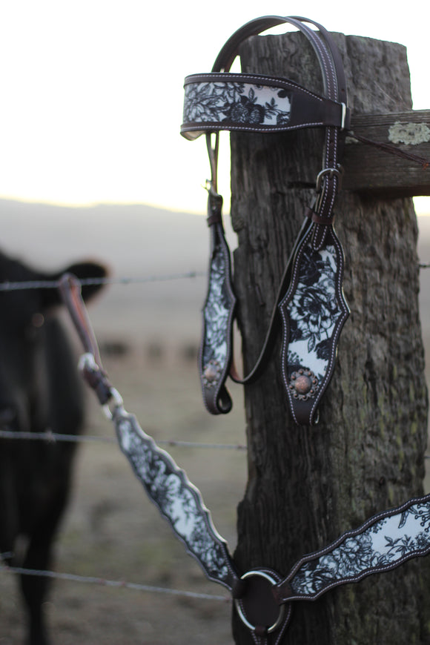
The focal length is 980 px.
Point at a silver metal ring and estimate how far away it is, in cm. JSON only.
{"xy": [241, 611], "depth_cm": 108.6}
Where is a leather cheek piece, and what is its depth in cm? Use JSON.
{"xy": [216, 326], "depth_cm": 110.1}
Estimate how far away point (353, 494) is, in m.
1.049
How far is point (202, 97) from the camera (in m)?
1.041
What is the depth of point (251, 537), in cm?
110.1
